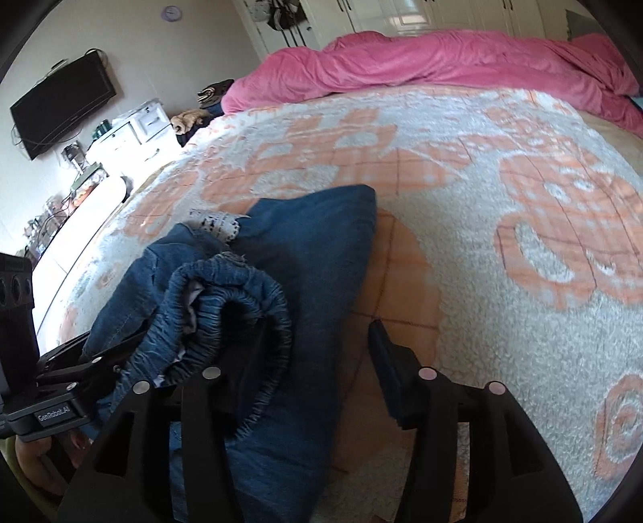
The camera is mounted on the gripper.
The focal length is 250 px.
the pants at pixel (x=306, y=258) camera range:
14.1 centimetres
measured depth of point (x=454, y=102):
30.8 centimetres
point (x=426, y=168) range from camera:
19.6 centimetres
